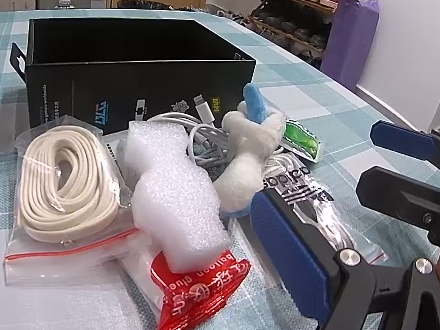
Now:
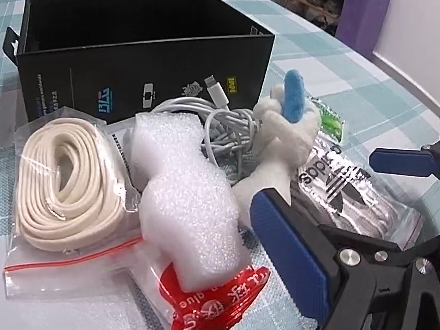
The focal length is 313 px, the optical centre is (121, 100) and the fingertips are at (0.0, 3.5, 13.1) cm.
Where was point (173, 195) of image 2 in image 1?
[162, 187]
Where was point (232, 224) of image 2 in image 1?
[214, 212]
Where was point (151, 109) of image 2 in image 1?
[143, 121]
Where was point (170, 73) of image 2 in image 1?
[161, 91]
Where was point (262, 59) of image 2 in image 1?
[244, 82]
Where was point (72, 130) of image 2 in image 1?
[72, 136]
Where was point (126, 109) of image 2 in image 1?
[120, 121]
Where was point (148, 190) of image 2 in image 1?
[141, 182]
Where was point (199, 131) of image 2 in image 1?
[184, 138]
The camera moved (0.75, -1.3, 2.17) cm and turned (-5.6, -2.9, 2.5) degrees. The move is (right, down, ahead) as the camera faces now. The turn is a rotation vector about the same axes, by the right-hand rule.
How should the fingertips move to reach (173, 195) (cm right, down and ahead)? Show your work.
Match in image 1: (162, 187)
Lens distortion: small
With the camera's turn undone = (162, 187) rotated by (5.6, 2.9, -2.5) degrees = (180, 153)
Shift in y = 153 − 195 = -42 px
Pixels from centre = 153 − 100 = 53 px
Depth = (focal length × move down − pixels from centre × move ahead) ÷ shift = (313 × (-1.3) − 53 × 2.17) ÷ (-42) = (-406.9 − 115.01) ÷ (-42) = -521.91 ÷ (-42) = 12.4 cm
Right of the camera ≈ 2.2 cm
Down from the camera ≈ 3.9 cm
From the fingertips = (right, down, depth) − fingertips = (2.2, 3.9, 12.4) − (0.0, 3.5, 13.1) = (2.2, 0.4, -0.7) cm
Would closing now pinch that exact spot? maybe
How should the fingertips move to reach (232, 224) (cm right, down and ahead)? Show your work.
Match in image 1: (214, 212)
Lens distortion: large, but it mostly cancels out here
With the camera's turn undone = (214, 212) rotated by (5.6, 2.9, -2.5) degrees = (233, 176)
Shift in y = 176 − 224 = -48 px
Pixels from centre = 176 − 100 = 76 px
Depth = (focal length × move down − pixels from centre × move ahead) ÷ shift = (313 × (-1.3) − 76 × 2.17) ÷ (-48) = (-406.9 − 164.92) ÷ (-48) = -571.82 ÷ (-48) = 11.9 cm
Right of the camera ≈ 4.7 cm
Down from the camera ≈ 5.2 cm
From the fingertips = (right, down, depth) − fingertips = (4.7, 5.2, 11.9) − (0.0, 3.5, 13.1) = (4.7, 1.7, -1.2) cm
Would closing now pinch that exact spot? maybe
